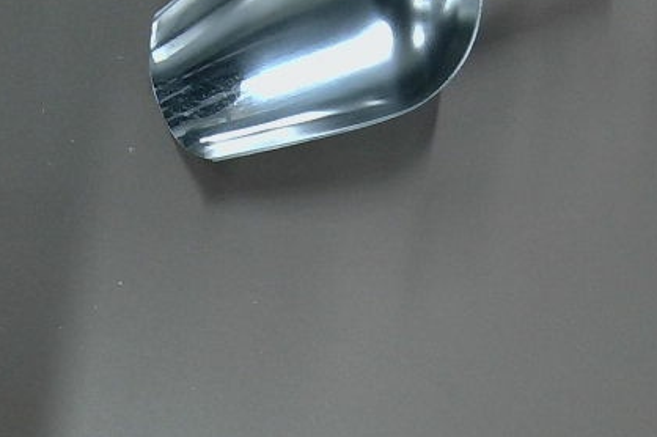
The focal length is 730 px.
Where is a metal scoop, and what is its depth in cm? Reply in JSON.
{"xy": [291, 46], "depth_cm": 32.4}
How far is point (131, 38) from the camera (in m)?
0.341
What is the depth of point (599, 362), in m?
0.368
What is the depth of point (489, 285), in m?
0.361
